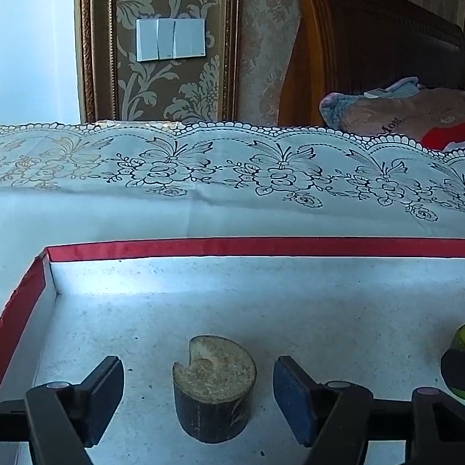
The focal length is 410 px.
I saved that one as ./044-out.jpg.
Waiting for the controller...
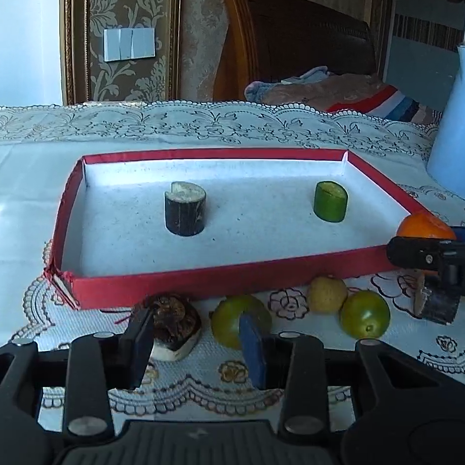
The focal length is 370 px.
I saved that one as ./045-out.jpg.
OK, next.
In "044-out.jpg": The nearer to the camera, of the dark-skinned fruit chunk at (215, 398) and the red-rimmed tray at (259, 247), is the dark-skinned fruit chunk.
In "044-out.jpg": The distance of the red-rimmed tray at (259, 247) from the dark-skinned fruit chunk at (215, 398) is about 11.4 cm.
